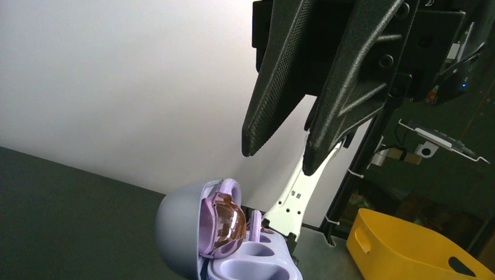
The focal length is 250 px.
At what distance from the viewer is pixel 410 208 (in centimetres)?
284.5

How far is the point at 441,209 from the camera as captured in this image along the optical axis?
2.850m

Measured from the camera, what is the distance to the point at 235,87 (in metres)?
0.628

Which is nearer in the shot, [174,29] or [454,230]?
[174,29]

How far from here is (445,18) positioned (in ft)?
0.374

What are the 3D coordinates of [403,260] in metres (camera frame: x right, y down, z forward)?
(0.332, 0.258, 0.544)

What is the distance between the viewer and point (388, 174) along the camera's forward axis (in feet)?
8.967

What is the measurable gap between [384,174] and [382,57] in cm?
299.3

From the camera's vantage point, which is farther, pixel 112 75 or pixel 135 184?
pixel 135 184

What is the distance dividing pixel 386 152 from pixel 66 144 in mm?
851

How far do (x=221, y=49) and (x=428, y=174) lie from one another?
9.769 feet

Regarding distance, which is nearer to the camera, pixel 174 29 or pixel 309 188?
pixel 309 188

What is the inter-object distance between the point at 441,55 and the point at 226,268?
0.134 m

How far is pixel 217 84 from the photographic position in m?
0.624

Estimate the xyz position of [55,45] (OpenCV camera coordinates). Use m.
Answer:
(-0.455, -0.227, 0.588)

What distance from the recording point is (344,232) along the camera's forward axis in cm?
76.9

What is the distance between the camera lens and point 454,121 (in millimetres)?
2489
